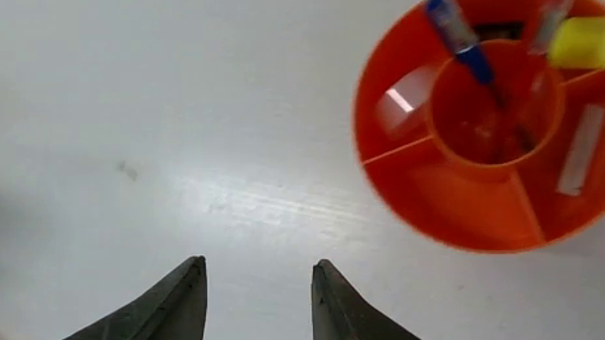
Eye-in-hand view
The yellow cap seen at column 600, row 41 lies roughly 21.1 cm from the fingertips.
